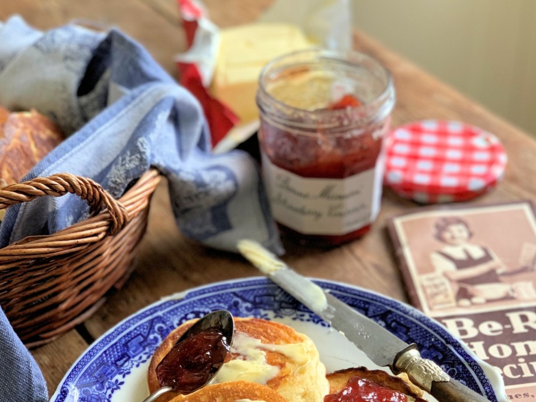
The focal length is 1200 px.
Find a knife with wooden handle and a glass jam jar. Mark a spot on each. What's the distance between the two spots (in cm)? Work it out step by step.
Knife with wooden handle: pixel (428, 378), depth ≈ 57.5 cm
Glass jam jar: pixel (323, 141), depth ≈ 69.4 cm
Offset across the image ≈ 13.7 cm
Depth offset = 69.4 - 57.5 = 11.9 cm
Distance = sqrt(offset across the image^2 + depth offset^2) = sqrt(13.7^2 + 11.9^2) = 18.1 cm
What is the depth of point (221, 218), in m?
0.732
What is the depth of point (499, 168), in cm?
79.7
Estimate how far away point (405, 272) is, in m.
0.716
